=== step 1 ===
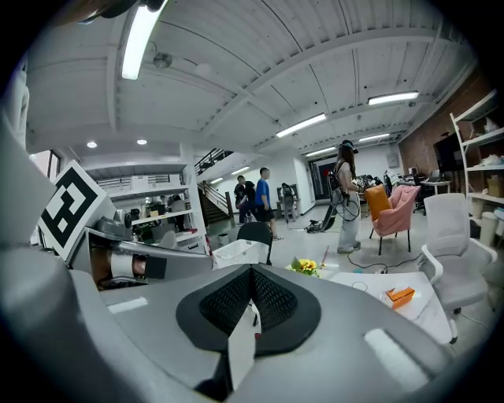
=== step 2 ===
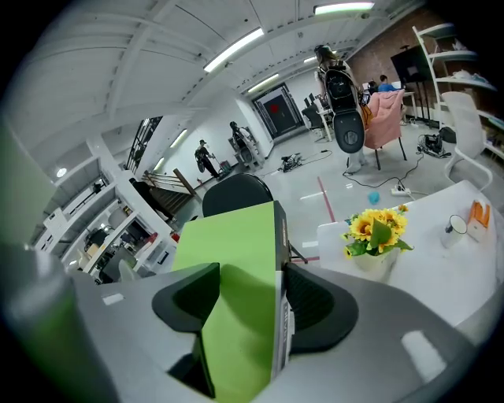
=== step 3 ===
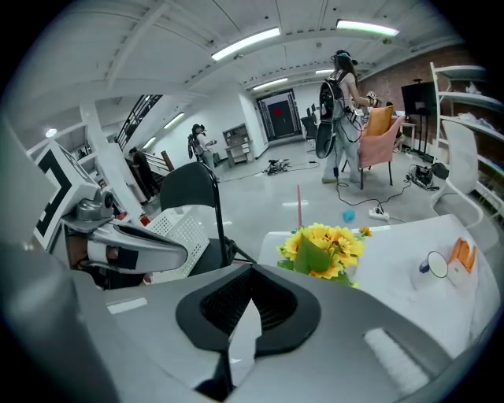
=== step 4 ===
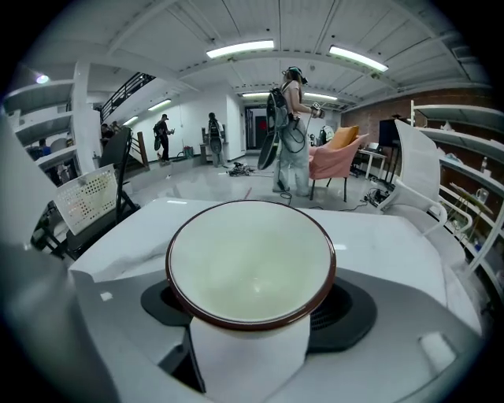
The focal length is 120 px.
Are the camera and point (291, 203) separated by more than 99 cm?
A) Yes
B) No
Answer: A)
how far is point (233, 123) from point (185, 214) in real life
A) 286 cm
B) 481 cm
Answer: B)
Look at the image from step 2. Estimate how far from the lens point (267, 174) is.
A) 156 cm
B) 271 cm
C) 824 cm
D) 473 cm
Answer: B)
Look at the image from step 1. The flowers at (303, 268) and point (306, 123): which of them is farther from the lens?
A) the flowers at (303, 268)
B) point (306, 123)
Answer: B)
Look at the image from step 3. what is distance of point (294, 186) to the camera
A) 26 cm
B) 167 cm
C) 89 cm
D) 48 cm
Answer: B)
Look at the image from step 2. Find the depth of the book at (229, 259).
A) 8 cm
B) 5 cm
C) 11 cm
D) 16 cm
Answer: C)
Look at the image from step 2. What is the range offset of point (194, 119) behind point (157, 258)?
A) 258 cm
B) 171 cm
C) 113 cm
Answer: A)
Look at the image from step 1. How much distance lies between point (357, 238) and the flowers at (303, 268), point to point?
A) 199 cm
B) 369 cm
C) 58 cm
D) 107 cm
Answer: A)
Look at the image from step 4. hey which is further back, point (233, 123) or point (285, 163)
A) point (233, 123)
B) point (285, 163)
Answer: A)
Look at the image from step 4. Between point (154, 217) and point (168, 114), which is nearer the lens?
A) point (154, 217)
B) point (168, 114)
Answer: A)
